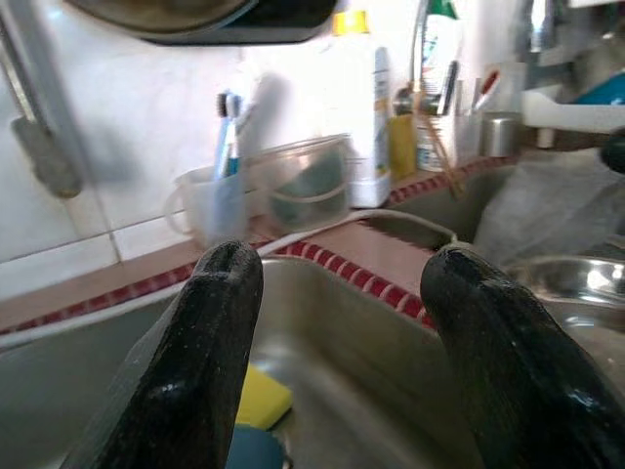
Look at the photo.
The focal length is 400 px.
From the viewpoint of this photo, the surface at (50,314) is 35cm away.
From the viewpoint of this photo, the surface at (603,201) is 55cm away.
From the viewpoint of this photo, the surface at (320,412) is 41cm away.
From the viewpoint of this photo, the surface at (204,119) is 45cm away.
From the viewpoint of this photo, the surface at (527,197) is 61cm away.
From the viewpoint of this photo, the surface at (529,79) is 71cm away.
